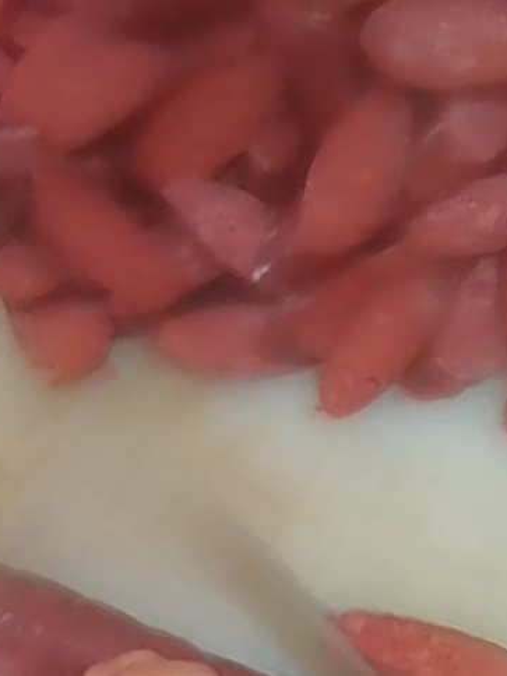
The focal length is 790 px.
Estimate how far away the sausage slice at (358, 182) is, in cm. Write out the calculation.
Edge pixels: (385, 88), (328, 256)
Real span ~ 8.2 cm
Apparent span = sqrt((385 - 328)**2 + (256 - 88)**2) = 177 px
Depth = focal length * real span / apparent span = 790 * 8.2 / 177 = 36.6 cm
